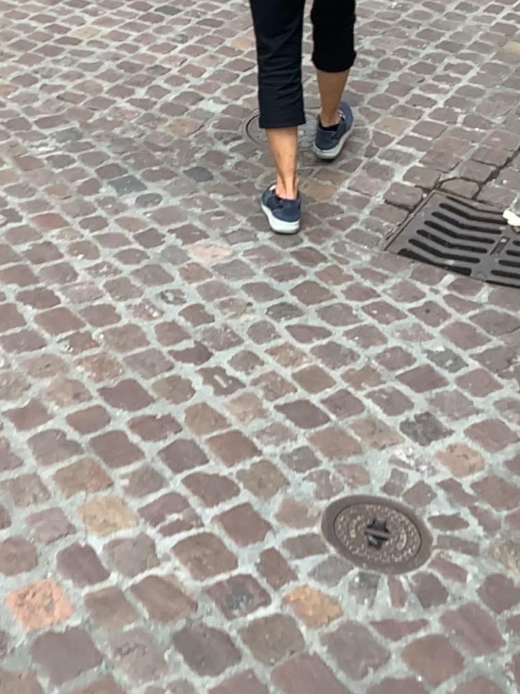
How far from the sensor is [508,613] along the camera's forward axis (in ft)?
6.78

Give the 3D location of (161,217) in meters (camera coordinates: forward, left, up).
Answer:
(3.09, 0.26, 0.35)

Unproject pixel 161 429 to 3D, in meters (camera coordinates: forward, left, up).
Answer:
(2.38, 0.20, -0.17)

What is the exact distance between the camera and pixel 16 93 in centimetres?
367

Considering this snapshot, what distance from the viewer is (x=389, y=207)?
3.24 m

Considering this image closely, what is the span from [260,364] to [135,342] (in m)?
0.29

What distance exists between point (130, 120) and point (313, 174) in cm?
64

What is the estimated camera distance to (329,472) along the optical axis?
2.33 metres

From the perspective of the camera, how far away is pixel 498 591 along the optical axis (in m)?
2.11

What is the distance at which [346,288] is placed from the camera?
2.88m

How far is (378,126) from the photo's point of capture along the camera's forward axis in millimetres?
3637

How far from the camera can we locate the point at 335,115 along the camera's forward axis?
11.4ft

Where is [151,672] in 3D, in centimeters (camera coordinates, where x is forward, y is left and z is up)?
(187, 17, -51)

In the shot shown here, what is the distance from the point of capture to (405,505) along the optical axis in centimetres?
227
